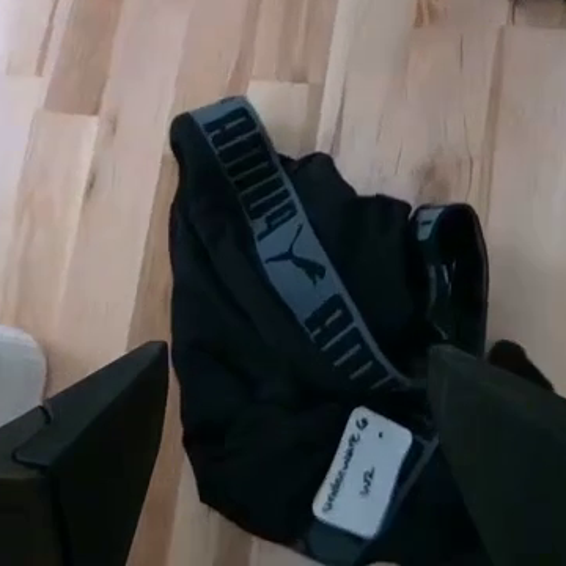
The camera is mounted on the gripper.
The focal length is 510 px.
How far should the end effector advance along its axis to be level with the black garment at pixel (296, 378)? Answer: About 11.1 centimetres along the axis.
